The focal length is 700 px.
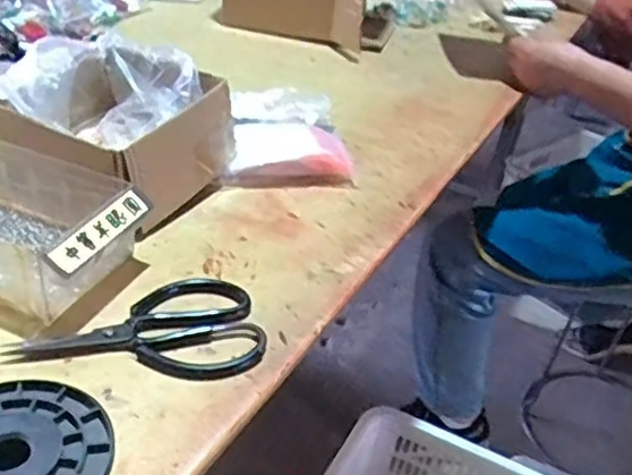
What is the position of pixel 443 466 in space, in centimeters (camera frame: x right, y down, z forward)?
(19.7, 35.4, 107.0)

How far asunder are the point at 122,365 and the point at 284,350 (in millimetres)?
122

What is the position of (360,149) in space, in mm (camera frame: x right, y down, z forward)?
(53, -106, 850)

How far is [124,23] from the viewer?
114.1 cm

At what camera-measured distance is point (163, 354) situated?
0.507 meters

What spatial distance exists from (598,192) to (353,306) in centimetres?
72.1

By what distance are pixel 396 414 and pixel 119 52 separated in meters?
0.648

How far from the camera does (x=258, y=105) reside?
0.883 m

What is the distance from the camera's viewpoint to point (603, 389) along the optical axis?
1.668m

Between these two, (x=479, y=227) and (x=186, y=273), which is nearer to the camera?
(x=186, y=273)

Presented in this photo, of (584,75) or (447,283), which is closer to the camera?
(584,75)

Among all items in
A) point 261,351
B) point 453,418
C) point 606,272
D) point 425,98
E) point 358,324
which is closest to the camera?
point 261,351

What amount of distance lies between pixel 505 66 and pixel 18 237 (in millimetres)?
784

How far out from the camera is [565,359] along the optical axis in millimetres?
1771

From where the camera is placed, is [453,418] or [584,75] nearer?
[584,75]

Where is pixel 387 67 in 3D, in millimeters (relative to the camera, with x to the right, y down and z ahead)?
(108, -256, 1079)

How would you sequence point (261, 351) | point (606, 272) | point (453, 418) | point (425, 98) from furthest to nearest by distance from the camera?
point (453, 418), point (606, 272), point (425, 98), point (261, 351)

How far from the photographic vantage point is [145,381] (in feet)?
1.594

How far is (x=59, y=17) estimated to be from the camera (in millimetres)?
1056

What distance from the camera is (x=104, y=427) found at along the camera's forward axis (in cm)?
34.0

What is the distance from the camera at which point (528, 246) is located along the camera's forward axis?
45.88 inches

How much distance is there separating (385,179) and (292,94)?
173 mm

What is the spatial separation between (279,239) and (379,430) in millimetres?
526
